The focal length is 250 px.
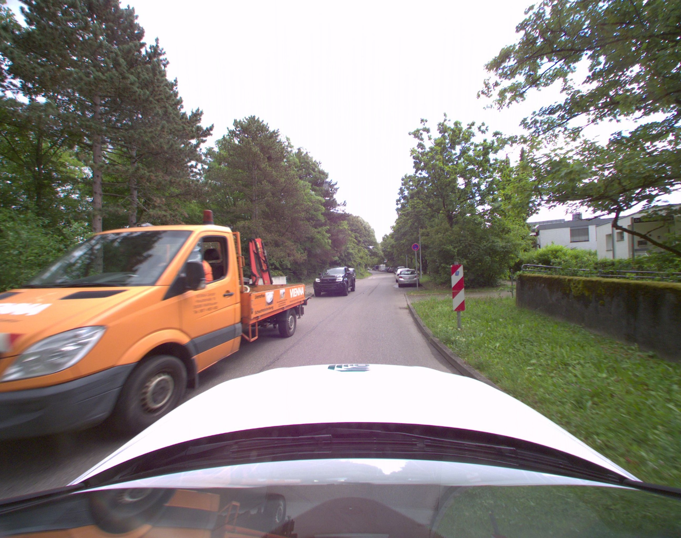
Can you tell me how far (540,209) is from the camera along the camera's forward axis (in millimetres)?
6175

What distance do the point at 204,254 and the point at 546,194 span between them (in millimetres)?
6964

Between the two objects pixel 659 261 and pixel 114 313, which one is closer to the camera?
pixel 114 313

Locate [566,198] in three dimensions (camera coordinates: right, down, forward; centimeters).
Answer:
(462, -143, 534)

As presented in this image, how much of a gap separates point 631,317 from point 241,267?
631cm

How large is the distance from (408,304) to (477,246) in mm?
6969

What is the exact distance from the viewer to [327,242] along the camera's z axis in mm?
26229

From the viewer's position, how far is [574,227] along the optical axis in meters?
27.0

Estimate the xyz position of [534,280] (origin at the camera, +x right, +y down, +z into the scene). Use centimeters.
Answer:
(495, 34, 668)

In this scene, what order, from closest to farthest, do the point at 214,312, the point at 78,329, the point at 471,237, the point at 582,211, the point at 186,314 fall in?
the point at 78,329, the point at 186,314, the point at 214,312, the point at 582,211, the point at 471,237

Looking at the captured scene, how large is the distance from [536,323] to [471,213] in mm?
11793

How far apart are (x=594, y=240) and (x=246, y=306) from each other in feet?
115

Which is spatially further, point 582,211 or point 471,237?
point 471,237

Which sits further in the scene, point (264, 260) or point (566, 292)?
point (264, 260)

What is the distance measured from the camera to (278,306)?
523cm

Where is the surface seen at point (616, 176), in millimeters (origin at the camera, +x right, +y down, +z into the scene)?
(5021, -1669, 4711)

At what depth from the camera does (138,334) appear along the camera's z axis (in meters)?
2.44

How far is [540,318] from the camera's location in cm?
593

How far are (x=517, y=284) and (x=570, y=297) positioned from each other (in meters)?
2.13

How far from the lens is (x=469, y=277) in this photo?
49.0 feet

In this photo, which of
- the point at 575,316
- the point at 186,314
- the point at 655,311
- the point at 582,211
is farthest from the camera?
the point at 582,211

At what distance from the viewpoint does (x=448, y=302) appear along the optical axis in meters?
9.26

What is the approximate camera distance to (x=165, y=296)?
277 cm
